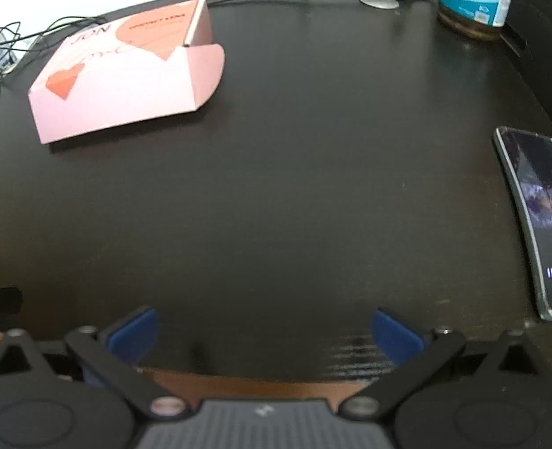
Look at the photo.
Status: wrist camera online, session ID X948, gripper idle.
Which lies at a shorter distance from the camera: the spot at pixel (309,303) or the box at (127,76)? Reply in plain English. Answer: Of the two, the spot at pixel (309,303) and the box at (127,76), the one nearest the camera is the spot at pixel (309,303).
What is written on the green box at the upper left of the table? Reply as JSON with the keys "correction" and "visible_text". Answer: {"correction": "The box is pink and orange, not green.", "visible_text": "Some lettering is on top, but I can't read it all clearly."}
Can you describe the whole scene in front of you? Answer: I'm looking down at a dark tabletop with a pink and orange box at the upper left and some thin dark cables behind it. A phone lies at the right edge, and part of a container with a blue label shows at the top right. My gripper's fingers, with blue pads, are at the bottom of the view.
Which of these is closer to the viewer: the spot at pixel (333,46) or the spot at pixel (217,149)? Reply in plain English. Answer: Between the spot at pixel (217,149) and the spot at pixel (333,46), the nearer to the camera turns out to be the spot at pixel (217,149).
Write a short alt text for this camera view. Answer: A robot gripper faces a dark, mostly empty tabletop with items around its edges.
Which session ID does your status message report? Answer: The status message reports session ID X948.
